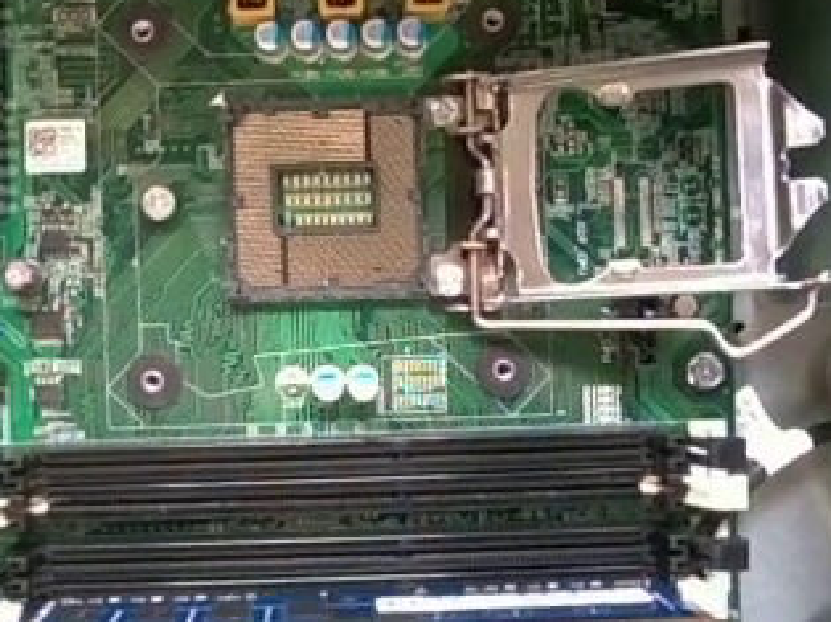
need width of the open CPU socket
4.0 cm
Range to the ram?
20.9 cm
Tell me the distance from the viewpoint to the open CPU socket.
22.3 cm
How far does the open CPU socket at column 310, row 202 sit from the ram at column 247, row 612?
8.6 cm
